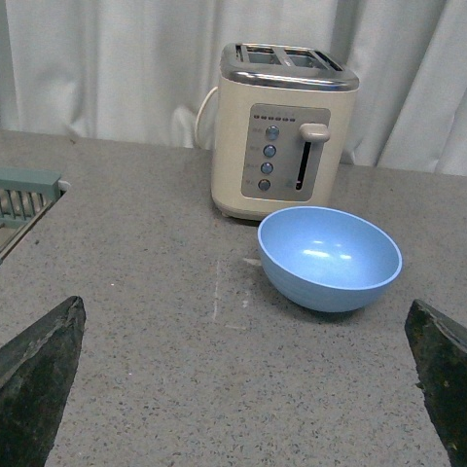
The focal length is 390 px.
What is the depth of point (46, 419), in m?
0.08
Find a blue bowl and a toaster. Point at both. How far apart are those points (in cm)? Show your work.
Blue bowl: pixel (330, 262), depth ≈ 42.7 cm
Toaster: pixel (287, 97), depth ≈ 40.3 cm
Gap in the image plane ≈ 18.0 cm
Depth gap = 42.7 - 40.3 = 2.4 cm
Straight-line distance = √(gap in the image plane² + depth gap²) = √(18.0² + 2.4²) = 18.2 cm
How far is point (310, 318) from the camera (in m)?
0.37
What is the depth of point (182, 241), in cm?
46.4
